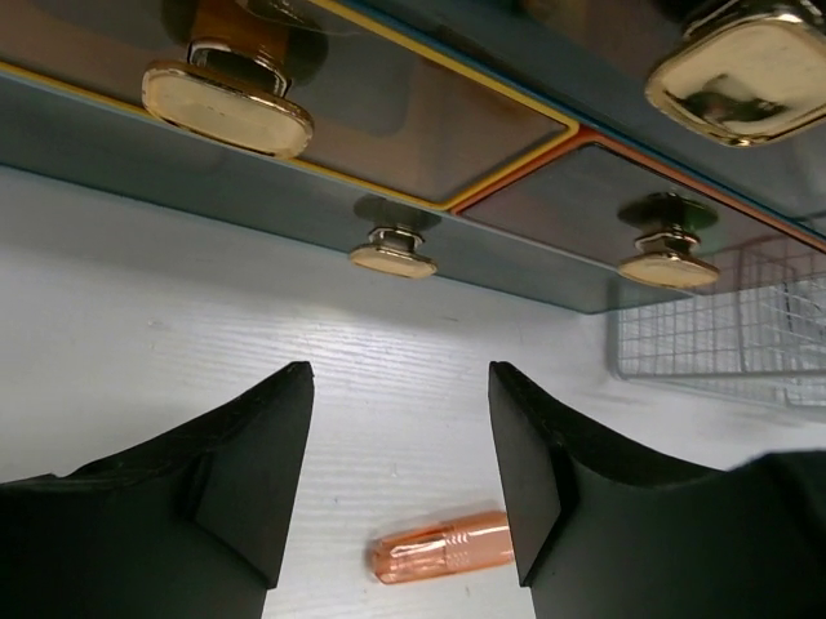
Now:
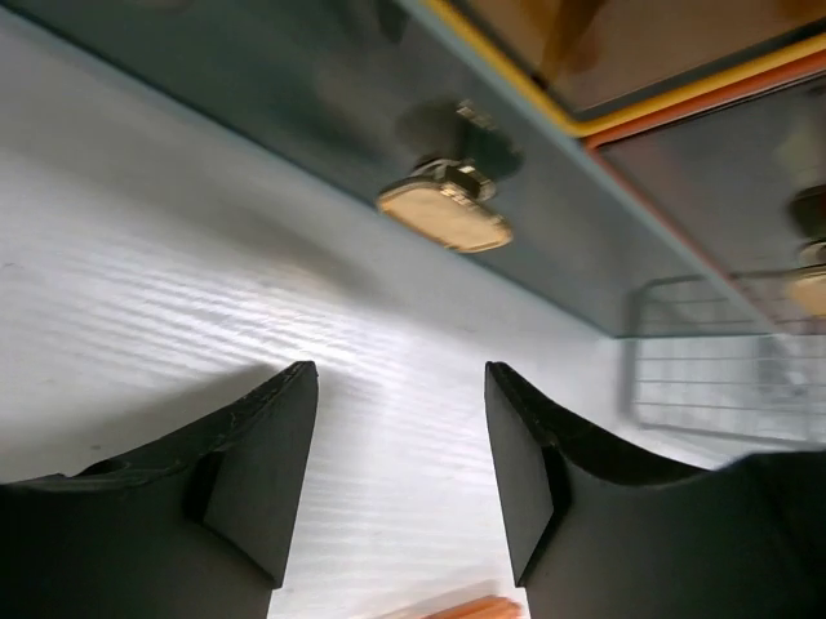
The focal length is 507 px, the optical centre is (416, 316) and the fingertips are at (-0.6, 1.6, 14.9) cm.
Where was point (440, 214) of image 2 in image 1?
[387, 262]
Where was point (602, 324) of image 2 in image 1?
[571, 303]
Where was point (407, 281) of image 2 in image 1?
[395, 296]
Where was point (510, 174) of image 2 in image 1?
[429, 228]
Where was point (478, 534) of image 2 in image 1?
[477, 466]
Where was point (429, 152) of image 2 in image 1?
[376, 223]
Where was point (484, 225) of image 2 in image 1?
[416, 264]
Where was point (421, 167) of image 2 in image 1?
[371, 233]
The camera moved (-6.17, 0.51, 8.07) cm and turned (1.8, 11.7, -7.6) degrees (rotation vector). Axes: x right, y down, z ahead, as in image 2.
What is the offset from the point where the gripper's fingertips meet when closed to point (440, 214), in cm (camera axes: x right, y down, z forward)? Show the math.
Same point in image 1: (387, 262)
Lens distortion: small
With the camera's turn undone = (387, 262) rotated by (-1.8, -11.7, 7.6) degrees = (288, 266)
Disparity in x = 288 − 440 = -152 px
Pixels from centre = 288 − 416 = -128 px
Depth = (focal length × move right − pixels from centre × move ahead) / disparity = (507 × (-6.17) − (-128) × 8.07) / (-152) = (-3128.19 − (-1032.96)) / (-152) = -2095.23 / (-152) = 13.8 cm
Right of the camera = (x − centre x) × depth / focal length = (440 − 416) × 13.8 / 507 = 0.7 cm
Down from the camera = (y − centre y) × depth / focal length = (214 − 316) × 13.8 / 507 = -2.8 cm
From the fingertips = (right, down, depth) − fingertips = (0.7, -2.8, 13.8) − (-0.6, 1.6, 14.9) = (1.3, -4.4, -1.1) cm
Would the fingertips close on that exact spot? no
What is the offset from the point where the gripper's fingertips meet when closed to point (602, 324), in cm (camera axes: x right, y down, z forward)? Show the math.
Same point in image 1: (571, 303)
Lens distortion: small
With the camera's turn undone = (571, 303) rotated by (-1.8, -11.7, 7.6) degrees = (463, 332)
Disparity in x = 463 − 602 = -139 px
Pixels from centre = 463 − 416 = 47 px
Depth = (focal length × move right − pixels from centre × move ahead) / disparity = (507 × (-6.17) − 47 × 8.07) / (-139) = (-3128.19 − 379.29) / (-139) = -3507.48 / (-139) = 25.2 cm
Right of the camera = (x − centre x) × depth / focal length = (602 − 416) × 25.2 / 507 = 9.2 cm
Down from the camera = (y − centre y) × depth / focal length = (324 − 316) × 25.2 / 507 = 0.4 cm
From the fingertips = (right, down, depth) − fingertips = (9.2, 0.4, 25.2) − (-0.6, 1.6, 14.9) = (9.8, -1.2, 10.3) cm
Would the fingertips close on that exact spot? no
